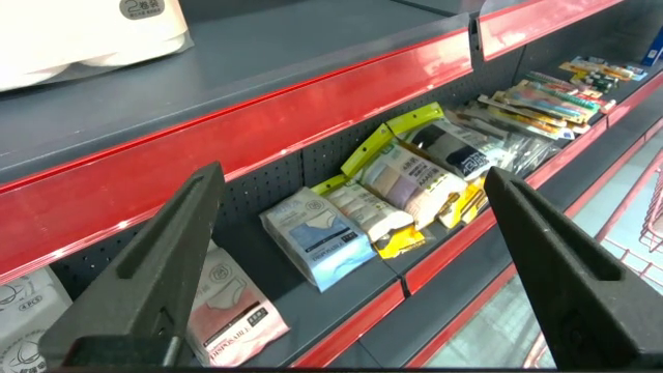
Query: how far away is the toilet-paper pack located at 321,238 from the camera in this shot
(in cm) Just the number.
Result: 60.6
Query: Judging by the image, how wide do you think the toilet-paper pack located at 321,238 is, in cm? Just the number.
Result: 13.0
